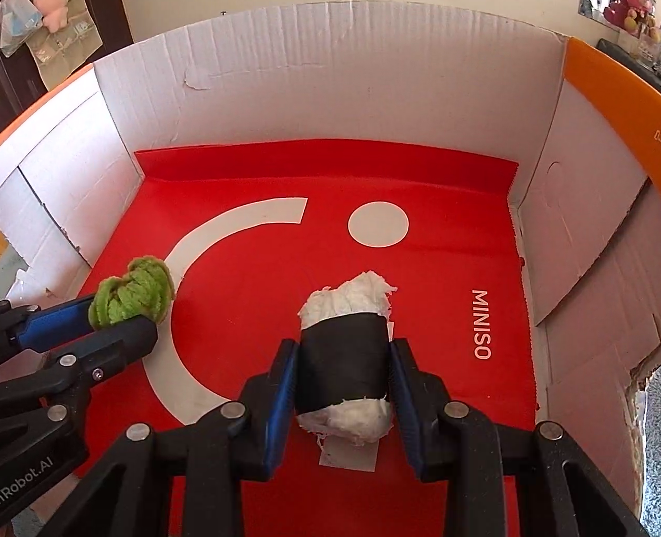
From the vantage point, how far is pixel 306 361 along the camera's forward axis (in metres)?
0.107

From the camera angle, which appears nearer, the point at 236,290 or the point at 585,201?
the point at 585,201

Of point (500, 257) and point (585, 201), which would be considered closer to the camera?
point (585, 201)

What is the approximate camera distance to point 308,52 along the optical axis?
0.455 feet

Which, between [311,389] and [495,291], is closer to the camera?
[311,389]

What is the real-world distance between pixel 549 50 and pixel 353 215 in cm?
13.7

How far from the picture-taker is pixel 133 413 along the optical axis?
119 mm

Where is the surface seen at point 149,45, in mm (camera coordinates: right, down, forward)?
(-114, -138, 140)

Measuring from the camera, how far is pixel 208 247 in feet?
0.567

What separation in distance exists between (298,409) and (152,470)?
0.055 metres

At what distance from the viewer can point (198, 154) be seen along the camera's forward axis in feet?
0.646

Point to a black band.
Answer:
(345, 352)

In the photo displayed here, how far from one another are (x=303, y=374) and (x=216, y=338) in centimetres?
5.7

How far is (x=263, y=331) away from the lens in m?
0.141

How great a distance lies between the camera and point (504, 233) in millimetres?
156

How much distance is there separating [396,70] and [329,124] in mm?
51

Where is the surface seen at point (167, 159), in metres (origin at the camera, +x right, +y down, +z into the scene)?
(-0.118, -0.078, 0.201)

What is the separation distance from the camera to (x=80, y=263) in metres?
0.172

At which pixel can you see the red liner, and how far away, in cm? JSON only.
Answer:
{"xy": [423, 300], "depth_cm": 14.1}
